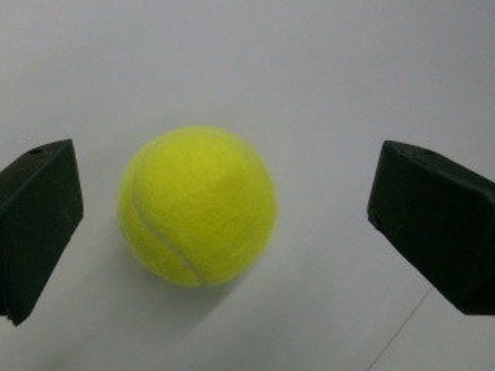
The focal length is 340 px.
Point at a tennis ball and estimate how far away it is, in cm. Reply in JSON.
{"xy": [198, 207], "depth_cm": 11.4}
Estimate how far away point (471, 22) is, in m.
0.280
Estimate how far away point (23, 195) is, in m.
0.071
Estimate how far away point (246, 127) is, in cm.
20.2
